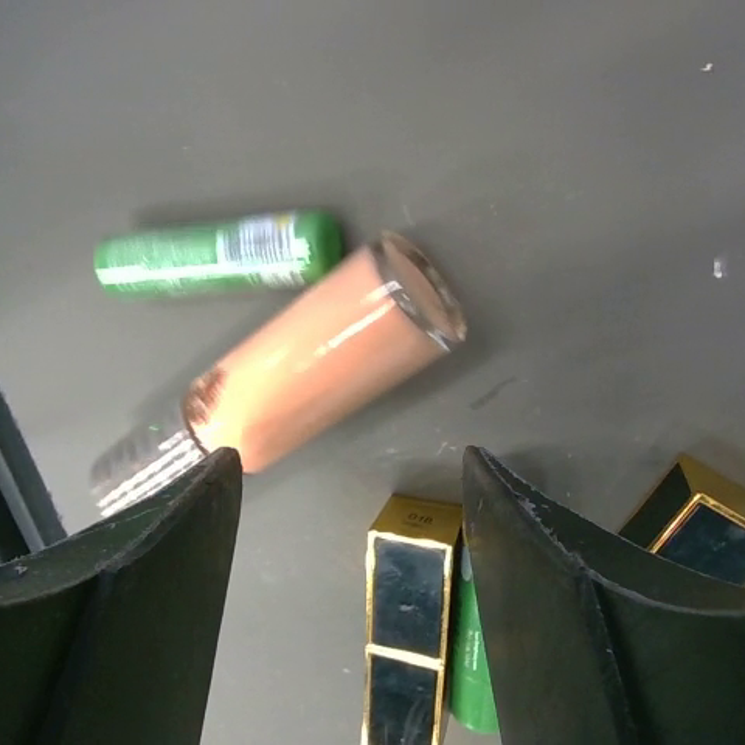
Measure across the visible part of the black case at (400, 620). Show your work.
Real size ≈ 2.2 cm
Edges: (367, 617), (449, 625)
Apparent size = √((449 - 367)² + (625 - 617)²) = 82 px
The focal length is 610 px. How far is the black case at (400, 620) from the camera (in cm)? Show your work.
Distance = focal length · real size / apparent size = 610 · 2.2 / 82 = 16.4 cm
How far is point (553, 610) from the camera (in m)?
0.081
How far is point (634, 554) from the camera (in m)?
0.084
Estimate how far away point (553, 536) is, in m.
0.091
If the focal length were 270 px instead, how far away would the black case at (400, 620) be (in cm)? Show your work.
Distance = focal length · real size / apparent size = 270 · 2.2 / 82 = 7.2 cm
